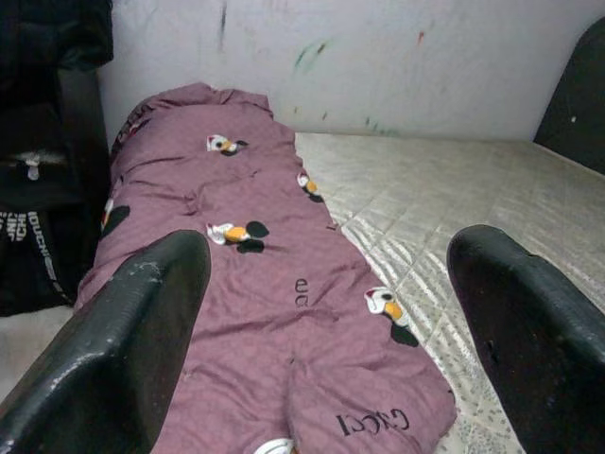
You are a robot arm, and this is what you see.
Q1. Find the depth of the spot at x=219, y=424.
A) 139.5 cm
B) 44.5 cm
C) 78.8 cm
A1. B)

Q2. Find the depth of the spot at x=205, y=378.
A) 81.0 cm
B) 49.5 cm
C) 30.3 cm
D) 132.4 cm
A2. B)

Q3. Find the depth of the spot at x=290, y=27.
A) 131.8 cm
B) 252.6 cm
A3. A)

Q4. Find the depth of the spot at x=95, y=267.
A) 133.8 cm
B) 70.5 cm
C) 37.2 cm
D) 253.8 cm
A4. B)

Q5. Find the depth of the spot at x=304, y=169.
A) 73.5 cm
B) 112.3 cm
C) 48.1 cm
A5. B)

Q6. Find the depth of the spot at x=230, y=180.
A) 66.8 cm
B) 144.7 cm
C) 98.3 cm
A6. C)

